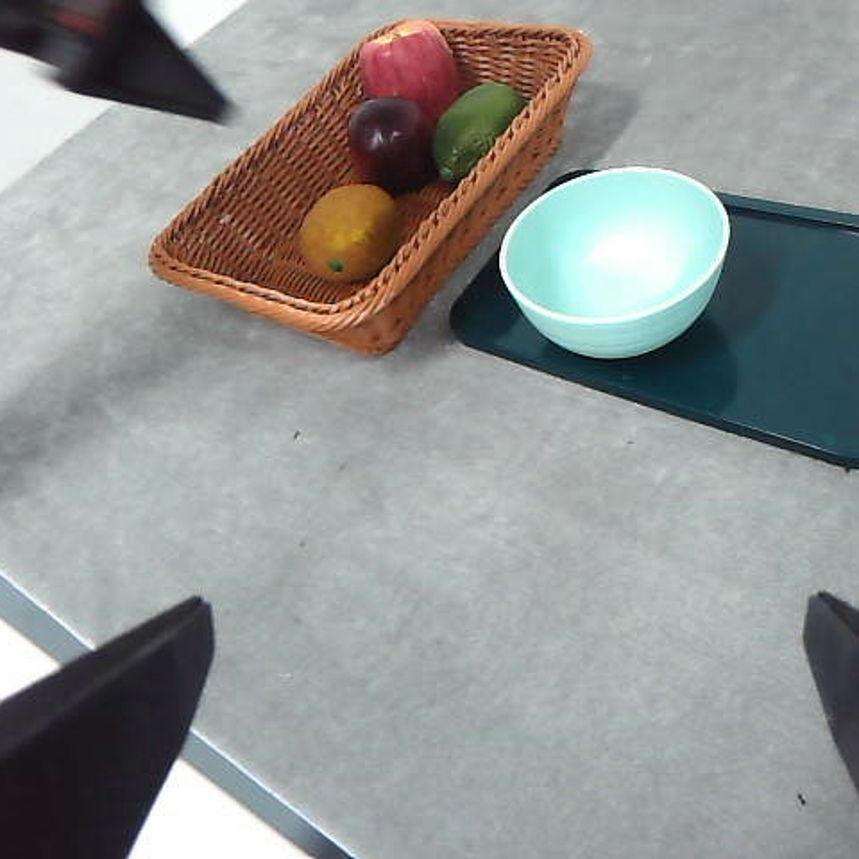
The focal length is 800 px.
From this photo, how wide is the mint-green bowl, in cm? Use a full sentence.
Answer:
The breadth of the mint-green bowl is about 11.8 centimetres.
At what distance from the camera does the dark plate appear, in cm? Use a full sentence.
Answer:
The distance from the camera to the dark plate comes out to 41.4 centimetres.
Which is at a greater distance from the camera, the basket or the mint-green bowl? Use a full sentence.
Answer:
Looking at the basket and the mint-green bowl, the one further back is the basket.
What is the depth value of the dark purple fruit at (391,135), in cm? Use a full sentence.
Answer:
The camera is separated from the dark purple fruit at (391,135) by 53.1 centimetres.
